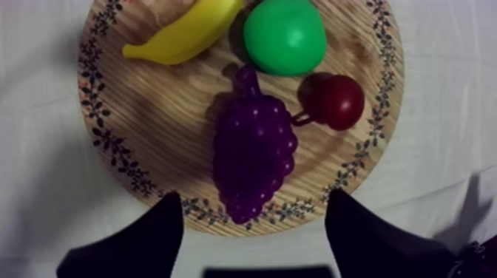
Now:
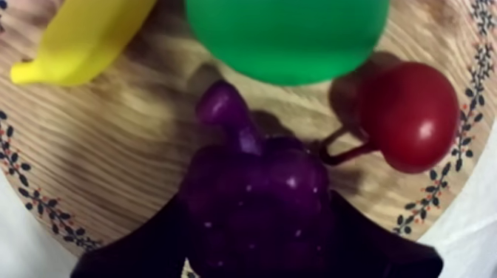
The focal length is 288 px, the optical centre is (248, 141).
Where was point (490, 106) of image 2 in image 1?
[394, 107]
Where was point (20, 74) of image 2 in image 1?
[129, 51]
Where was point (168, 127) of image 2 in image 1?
[211, 98]
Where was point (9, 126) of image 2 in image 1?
[102, 84]
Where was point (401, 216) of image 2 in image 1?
[339, 171]
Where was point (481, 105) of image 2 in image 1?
[387, 106]
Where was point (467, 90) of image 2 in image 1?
[377, 97]
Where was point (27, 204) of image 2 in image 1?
[96, 141]
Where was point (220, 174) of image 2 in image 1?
[250, 109]
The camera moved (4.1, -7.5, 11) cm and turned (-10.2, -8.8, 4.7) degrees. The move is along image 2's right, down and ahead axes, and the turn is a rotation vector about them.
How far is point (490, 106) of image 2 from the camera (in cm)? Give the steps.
Match in image 1: (394, 107)
Lens distortion: too large to triangulate
Estimated depth ≈ 13.1 cm
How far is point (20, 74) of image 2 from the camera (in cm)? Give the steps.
Match in image 1: (129, 51)
Lens distortion: too large to triangulate
Estimated depth ≈ 10.6 cm
